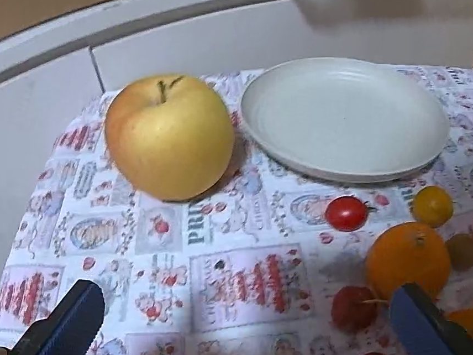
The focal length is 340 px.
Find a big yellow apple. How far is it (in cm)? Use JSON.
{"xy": [167, 126], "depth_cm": 20.1}
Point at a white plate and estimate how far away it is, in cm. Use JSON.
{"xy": [336, 119], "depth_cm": 30.6}
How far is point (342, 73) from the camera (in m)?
0.351
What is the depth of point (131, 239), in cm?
22.9
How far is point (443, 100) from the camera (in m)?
0.329
